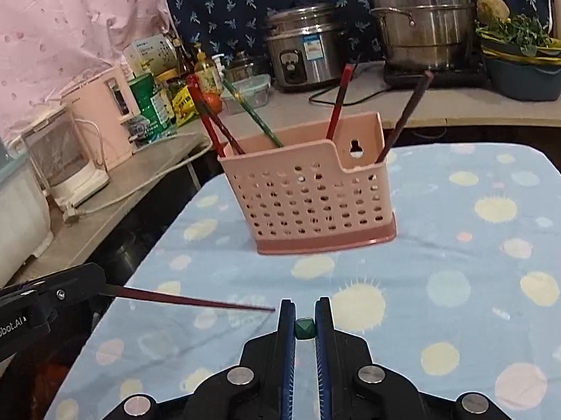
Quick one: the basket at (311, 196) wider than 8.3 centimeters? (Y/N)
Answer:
Y
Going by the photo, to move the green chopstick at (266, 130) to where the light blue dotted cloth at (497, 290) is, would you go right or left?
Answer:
Right
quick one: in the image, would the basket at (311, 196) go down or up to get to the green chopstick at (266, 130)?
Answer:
Up
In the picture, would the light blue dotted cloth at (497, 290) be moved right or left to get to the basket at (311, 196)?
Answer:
Left
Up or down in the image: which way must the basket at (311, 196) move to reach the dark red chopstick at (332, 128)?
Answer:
Up
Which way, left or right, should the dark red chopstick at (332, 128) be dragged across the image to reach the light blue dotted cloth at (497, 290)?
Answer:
Right
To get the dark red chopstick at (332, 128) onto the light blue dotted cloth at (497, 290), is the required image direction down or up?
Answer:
Down
